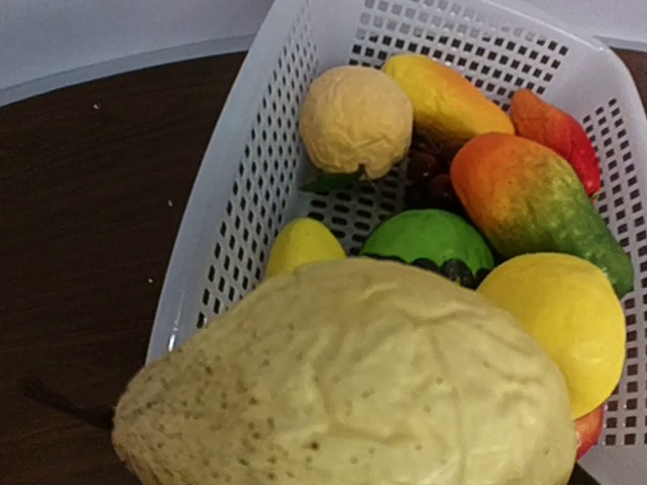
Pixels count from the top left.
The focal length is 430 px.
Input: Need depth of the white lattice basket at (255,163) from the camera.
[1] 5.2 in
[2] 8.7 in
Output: 2
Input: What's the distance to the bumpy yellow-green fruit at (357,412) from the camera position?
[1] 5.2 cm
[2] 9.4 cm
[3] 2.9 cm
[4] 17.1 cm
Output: 1
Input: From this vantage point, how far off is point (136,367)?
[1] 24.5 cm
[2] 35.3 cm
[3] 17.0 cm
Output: 1
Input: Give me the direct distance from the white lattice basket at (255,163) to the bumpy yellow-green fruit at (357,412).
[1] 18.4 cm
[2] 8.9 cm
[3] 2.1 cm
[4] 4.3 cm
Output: 1
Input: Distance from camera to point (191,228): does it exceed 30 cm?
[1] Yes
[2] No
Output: 2
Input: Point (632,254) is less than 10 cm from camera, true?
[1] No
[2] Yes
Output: 1
